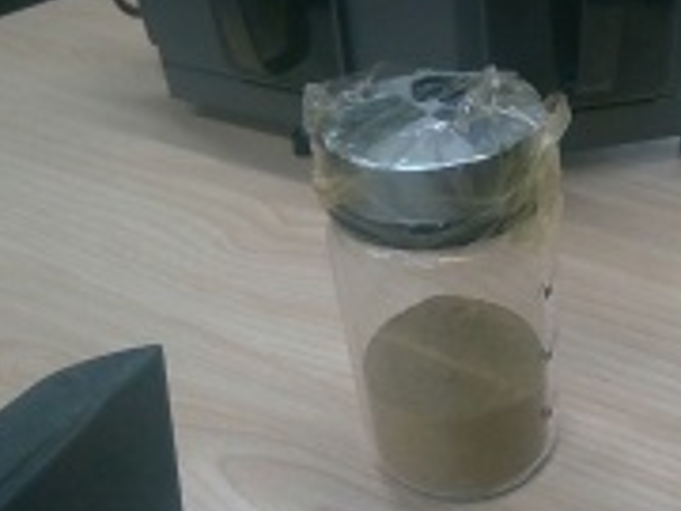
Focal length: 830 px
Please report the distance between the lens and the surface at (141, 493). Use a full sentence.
From the lens, the surface at (141, 493) is about 9cm away.
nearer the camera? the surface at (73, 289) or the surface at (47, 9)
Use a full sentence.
Between the surface at (73, 289) and the surface at (47, 9), the one that comes first in depth is the surface at (73, 289).
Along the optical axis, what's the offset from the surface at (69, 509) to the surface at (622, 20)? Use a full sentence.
Relative to the surface at (69, 509), the surface at (622, 20) is further back by 28cm.
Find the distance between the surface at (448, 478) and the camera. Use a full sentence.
In camera coordinates, the surface at (448, 478) has a depth of 24cm.
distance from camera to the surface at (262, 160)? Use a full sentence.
The camera is separated from the surface at (262, 160) by 49cm.
